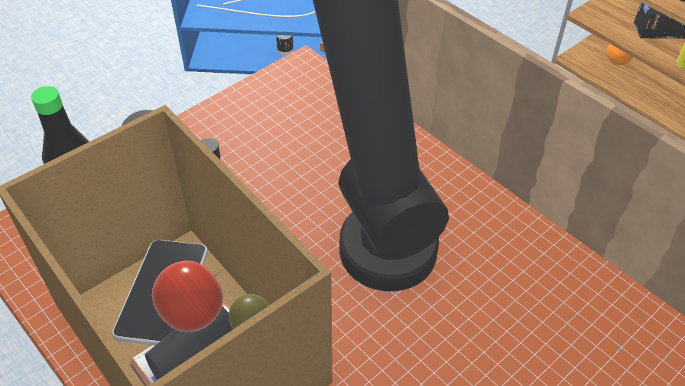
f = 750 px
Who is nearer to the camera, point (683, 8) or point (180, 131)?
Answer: point (180, 131)
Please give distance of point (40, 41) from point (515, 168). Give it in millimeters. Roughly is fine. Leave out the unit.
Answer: 1847
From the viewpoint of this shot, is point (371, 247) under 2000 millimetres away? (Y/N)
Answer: Y
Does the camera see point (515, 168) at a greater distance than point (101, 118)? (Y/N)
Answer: N
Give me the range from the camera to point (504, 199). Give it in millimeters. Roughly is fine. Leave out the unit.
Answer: 1049
